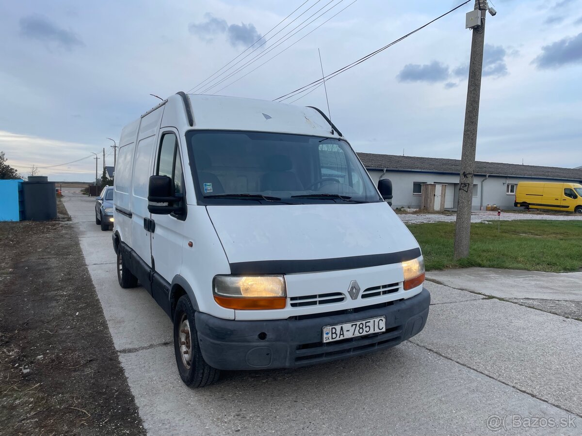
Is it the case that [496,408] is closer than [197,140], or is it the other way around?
[496,408]

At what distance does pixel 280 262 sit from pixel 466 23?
7.55 m

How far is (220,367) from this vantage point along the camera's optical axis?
2953 mm

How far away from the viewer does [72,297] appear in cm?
612

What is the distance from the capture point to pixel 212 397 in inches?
127

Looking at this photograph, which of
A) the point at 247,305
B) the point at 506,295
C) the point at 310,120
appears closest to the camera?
the point at 247,305

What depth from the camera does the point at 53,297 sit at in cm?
606

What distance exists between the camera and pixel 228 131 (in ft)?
12.8

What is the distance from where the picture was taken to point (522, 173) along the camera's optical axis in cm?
3491

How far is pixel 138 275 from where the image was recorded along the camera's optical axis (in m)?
5.08

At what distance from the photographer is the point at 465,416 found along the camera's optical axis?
2988mm

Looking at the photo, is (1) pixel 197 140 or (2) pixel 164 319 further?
(2) pixel 164 319

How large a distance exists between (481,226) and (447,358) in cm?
1423

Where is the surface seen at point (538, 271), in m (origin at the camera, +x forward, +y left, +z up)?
(8.27, -4.76, -1.03)

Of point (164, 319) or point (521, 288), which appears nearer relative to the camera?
point (164, 319)

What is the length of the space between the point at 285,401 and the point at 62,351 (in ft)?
7.63

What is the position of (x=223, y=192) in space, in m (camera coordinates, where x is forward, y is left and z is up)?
(3.48, 0.54, 0.21)

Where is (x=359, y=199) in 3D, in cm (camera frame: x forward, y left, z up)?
(397, -63, 17)

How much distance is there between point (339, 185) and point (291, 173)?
1.60 ft

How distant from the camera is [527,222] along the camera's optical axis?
20031 millimetres

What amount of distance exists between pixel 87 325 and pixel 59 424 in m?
2.18

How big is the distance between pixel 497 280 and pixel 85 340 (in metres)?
6.40

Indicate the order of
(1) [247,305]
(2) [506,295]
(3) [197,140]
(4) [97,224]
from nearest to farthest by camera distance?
(1) [247,305] < (3) [197,140] < (2) [506,295] < (4) [97,224]
